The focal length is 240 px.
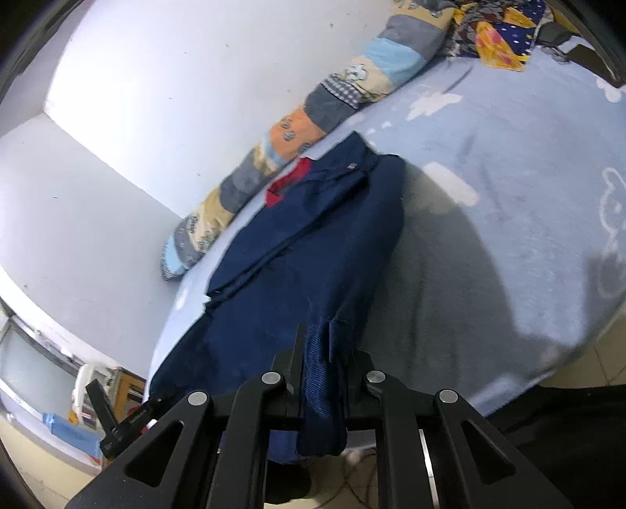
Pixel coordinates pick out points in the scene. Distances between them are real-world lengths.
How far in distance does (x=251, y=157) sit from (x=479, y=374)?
87.7 cm

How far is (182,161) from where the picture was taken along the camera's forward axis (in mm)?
1186

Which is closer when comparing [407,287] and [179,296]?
[407,287]

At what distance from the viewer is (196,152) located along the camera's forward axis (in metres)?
1.17

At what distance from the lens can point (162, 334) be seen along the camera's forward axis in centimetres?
93.8

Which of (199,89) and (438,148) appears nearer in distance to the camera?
(438,148)

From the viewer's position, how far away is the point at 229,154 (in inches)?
47.21

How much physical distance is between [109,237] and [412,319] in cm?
143.3

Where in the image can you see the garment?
(313, 242)

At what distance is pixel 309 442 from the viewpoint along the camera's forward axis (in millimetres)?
66

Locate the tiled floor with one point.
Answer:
[579,368]

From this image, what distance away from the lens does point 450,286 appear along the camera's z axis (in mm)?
182

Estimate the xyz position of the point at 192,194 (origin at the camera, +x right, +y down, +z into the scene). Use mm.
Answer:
(-783, -472, 1354)

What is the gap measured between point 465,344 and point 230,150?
139.0 centimetres

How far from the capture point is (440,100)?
0.33 meters

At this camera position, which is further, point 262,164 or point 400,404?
point 262,164

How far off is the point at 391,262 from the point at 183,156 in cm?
142.2

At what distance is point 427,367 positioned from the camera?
0.529ft

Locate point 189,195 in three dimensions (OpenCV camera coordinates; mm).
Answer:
(-805, -465, 1358)
